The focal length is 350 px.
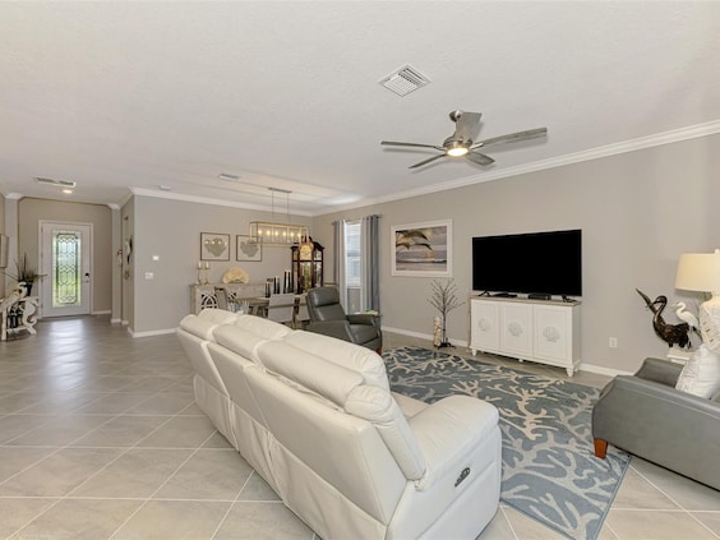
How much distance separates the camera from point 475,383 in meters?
3.72

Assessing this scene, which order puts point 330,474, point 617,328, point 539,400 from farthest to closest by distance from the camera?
point 617,328, point 539,400, point 330,474

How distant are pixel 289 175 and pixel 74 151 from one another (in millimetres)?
2529

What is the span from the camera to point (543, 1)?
1748 mm

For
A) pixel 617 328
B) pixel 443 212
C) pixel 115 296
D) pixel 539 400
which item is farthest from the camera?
pixel 115 296

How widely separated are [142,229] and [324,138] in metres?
4.48

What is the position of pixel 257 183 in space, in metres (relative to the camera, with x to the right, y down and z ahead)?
(-1.66, -1.42, 5.71)

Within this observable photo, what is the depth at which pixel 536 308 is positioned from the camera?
13.9ft

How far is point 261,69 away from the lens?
241 centimetres

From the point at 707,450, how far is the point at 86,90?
464 cm

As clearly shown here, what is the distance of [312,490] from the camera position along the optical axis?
155cm

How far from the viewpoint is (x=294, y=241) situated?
21.6ft

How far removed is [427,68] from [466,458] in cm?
236

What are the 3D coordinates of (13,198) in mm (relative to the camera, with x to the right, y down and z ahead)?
(-6726, -1391, 6993)

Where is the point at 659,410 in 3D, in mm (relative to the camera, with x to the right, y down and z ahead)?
(1693, 793, 1888)

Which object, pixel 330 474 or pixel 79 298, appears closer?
pixel 330 474

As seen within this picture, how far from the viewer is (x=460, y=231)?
546 centimetres

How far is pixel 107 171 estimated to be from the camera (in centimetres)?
517

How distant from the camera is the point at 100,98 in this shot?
2.87 m

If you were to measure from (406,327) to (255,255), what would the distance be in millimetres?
3748

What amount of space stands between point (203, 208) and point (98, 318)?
412 centimetres

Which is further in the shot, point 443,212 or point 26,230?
point 26,230

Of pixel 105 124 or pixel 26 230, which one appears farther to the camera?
pixel 26 230
